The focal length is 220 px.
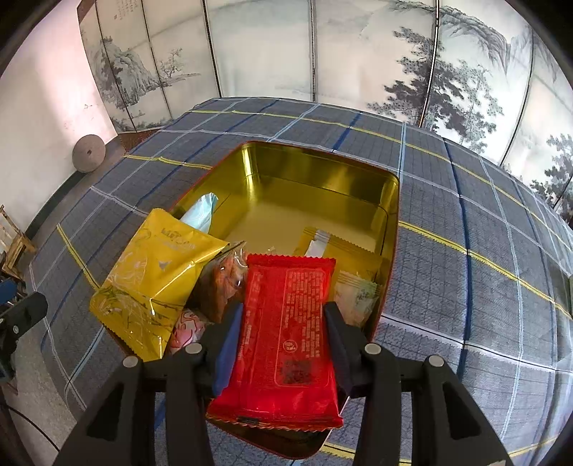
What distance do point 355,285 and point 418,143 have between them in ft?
1.175

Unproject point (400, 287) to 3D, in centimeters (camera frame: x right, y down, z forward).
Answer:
(10.3, 3.4, 17.0)

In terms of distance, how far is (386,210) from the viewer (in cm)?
21.3

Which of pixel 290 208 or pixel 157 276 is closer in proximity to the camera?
pixel 157 276

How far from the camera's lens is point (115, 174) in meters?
0.326

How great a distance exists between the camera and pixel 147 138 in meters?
0.411

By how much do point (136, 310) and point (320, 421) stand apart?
0.376 ft

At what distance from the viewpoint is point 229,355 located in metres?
0.081

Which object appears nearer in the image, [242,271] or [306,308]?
[306,308]

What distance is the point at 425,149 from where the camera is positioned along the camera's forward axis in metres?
0.315

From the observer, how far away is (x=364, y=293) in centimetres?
13.6

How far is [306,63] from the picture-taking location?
2.302 ft

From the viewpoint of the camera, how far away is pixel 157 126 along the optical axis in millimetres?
1278

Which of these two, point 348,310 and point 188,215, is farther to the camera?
point 188,215

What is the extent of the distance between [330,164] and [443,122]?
855 millimetres

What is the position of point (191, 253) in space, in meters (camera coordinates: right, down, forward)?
(-0.055, 0.004, 0.124)

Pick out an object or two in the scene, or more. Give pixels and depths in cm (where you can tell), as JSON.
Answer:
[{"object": "gold sachet", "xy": [340, 247], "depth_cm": 17.1}, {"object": "clear brown packet", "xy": [226, 283]}, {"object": "large yellow packet", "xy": [154, 272], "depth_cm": 11.3}, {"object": "red snack packet", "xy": [287, 341], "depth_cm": 10.3}]

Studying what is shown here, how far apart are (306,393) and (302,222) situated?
0.162 m
